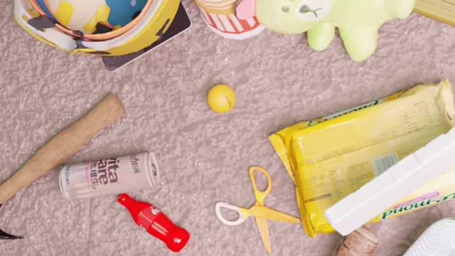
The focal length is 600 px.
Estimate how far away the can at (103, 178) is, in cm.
87.0
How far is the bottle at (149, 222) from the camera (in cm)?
87.5
